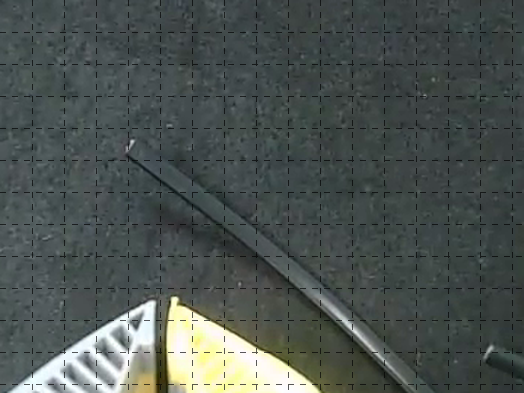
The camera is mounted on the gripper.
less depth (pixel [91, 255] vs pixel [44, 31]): Pixel [91, 255].
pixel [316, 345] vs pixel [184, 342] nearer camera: Pixel [184, 342].
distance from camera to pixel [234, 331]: 6 inches.
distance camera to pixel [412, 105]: 8 inches.
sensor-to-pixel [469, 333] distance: 7 inches.
